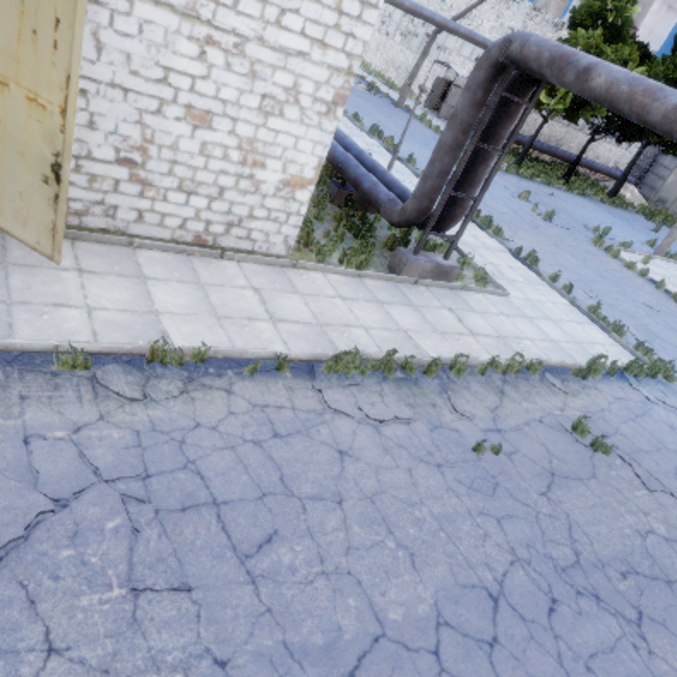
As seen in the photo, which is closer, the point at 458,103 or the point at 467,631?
the point at 467,631

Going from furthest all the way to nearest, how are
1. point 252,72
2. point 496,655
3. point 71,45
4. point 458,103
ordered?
1. point 458,103
2. point 252,72
3. point 71,45
4. point 496,655

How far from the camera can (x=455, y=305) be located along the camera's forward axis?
13.4 metres

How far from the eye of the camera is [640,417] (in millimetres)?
12296

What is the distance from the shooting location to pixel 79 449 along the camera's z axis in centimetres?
581

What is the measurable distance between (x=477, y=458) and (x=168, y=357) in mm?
4936

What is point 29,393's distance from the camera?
6.20 m

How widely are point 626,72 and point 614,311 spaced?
34.7 ft

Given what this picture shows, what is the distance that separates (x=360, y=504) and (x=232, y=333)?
141 inches

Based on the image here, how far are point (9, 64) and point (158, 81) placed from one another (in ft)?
8.17

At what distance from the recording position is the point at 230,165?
1028cm

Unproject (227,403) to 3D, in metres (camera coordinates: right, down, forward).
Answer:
(-1.53, 0.92, 7.38)

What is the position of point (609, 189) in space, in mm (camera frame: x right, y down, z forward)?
(20967, -11311, 44960)

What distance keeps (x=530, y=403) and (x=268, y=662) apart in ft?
25.3

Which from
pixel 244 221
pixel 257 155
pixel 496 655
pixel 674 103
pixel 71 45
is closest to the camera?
pixel 496 655

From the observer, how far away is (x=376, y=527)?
21.5 ft

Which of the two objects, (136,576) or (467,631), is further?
(467,631)

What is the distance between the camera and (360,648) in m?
5.15

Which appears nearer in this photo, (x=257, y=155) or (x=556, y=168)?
(x=257, y=155)

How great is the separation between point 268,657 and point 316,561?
124cm

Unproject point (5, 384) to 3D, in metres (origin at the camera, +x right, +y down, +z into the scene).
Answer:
(-3.85, 0.55, 6.16)

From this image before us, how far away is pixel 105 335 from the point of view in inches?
298

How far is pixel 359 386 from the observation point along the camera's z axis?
898 cm
